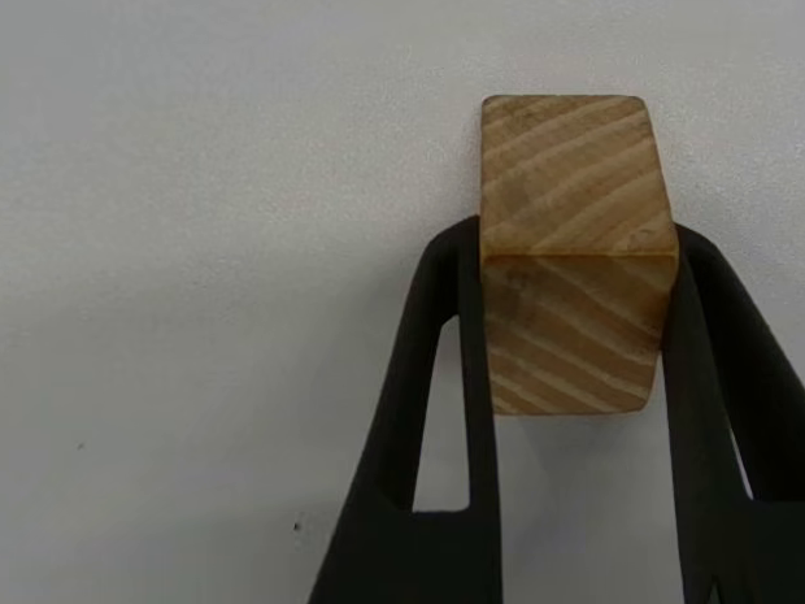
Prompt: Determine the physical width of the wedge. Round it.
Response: 1 in

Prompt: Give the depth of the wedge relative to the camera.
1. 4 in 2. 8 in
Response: 1

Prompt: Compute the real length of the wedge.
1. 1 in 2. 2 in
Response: 2

